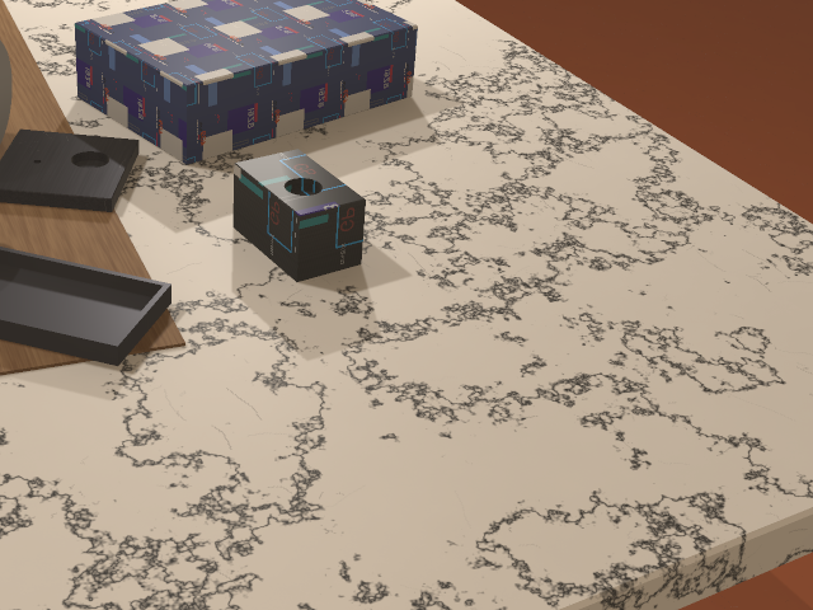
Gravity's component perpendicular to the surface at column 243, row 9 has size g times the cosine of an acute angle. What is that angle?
~0°
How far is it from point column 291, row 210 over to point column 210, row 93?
~5 inches
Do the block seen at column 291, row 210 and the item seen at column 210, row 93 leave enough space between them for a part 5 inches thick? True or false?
false
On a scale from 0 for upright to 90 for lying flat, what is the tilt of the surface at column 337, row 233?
~0°
